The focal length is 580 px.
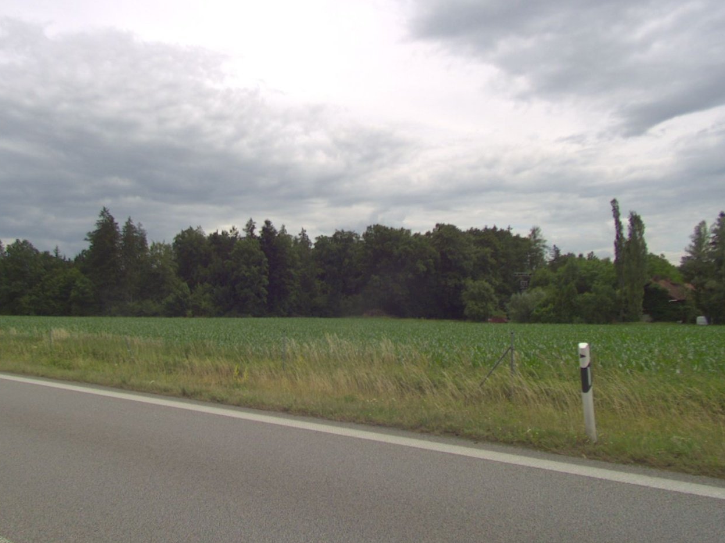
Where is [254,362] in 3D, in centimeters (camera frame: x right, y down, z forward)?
(-369, 300, 1930)

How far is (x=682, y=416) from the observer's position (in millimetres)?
9870

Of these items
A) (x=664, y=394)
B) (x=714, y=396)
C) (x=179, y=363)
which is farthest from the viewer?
(x=179, y=363)

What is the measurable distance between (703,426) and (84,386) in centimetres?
1006

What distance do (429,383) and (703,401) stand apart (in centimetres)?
503

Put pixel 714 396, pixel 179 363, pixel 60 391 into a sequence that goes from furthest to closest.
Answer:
pixel 179 363, pixel 714 396, pixel 60 391

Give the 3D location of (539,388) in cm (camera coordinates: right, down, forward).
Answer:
(347, 228, 1199)

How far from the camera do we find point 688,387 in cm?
1210

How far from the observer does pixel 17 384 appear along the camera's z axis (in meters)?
10.8

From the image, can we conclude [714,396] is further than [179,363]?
No

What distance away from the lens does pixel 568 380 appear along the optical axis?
519 inches

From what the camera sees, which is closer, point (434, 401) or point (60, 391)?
point (60, 391)

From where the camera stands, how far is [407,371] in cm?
1623

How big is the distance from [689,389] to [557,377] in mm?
3121

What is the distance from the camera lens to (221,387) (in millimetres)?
12937

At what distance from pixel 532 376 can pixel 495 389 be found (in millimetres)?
1861

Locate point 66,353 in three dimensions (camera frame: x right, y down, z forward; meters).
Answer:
(-11.58, 3.10, 21.38)

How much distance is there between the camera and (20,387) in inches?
403

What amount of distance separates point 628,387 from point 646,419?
3.14 m

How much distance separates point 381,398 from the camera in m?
12.3

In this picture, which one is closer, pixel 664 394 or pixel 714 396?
pixel 714 396

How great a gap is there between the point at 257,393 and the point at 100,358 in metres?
9.92

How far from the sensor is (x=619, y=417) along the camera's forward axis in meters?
9.83
